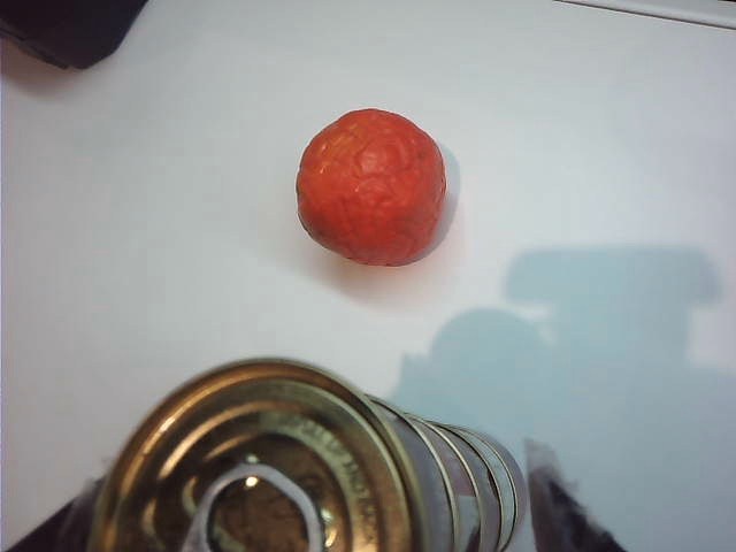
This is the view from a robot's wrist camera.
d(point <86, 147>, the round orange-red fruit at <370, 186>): 29.8 centimetres
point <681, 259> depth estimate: 23.0 centimetres
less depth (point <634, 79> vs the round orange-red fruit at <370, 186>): the round orange-red fruit at <370, 186>
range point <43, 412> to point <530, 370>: 31.3 centimetres
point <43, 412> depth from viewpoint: 34.7 centimetres
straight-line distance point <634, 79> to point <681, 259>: 9.6 centimetres
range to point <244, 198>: 33.5 centimetres
